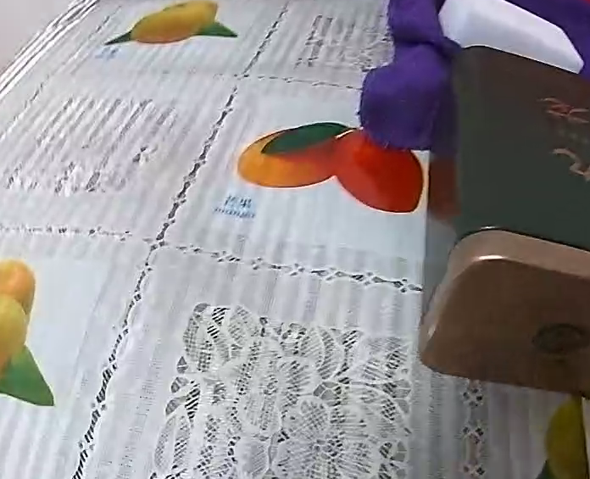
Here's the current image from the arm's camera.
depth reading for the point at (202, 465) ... 14.4 cm
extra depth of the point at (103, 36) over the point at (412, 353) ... 14.9 cm
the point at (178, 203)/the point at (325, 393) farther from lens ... The point at (178, 203)
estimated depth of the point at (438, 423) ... 15.4 cm
